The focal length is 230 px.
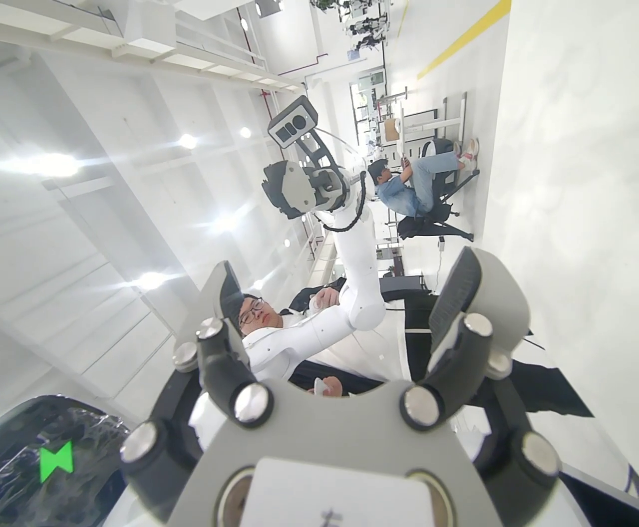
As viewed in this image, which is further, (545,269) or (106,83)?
(106,83)

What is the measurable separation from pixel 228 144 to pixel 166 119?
121.8 cm

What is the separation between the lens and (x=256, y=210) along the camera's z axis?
5760mm

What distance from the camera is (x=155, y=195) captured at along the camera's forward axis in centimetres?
401.9

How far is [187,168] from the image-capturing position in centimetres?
453.5

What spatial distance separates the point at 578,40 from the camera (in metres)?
0.239

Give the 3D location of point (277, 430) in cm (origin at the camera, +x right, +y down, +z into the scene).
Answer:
(-1.5, 4.6, 5.5)

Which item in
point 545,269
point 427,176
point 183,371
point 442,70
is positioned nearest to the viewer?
point 183,371

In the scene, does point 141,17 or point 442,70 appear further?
point 141,17

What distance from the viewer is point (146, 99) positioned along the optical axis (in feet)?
13.568

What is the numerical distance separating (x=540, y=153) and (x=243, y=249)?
18.725ft

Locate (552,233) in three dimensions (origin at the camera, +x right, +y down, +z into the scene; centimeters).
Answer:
(28.9, -1.7, 30.0)

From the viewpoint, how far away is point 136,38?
3722 mm

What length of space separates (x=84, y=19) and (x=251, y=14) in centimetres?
375.4

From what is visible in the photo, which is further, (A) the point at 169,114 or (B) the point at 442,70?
(A) the point at 169,114

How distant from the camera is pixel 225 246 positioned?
5033 millimetres

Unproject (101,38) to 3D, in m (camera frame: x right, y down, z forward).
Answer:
(-3.852, -3.380, 3.556)

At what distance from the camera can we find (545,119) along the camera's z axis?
29.9 cm

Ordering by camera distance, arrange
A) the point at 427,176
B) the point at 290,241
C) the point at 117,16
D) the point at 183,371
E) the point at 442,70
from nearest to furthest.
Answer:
1. the point at 183,371
2. the point at 427,176
3. the point at 442,70
4. the point at 117,16
5. the point at 290,241

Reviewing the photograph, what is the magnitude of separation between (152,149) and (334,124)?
4.553m

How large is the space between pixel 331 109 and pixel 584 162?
7385mm

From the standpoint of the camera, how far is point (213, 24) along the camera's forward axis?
494.7 cm

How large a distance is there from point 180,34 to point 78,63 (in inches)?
75.10
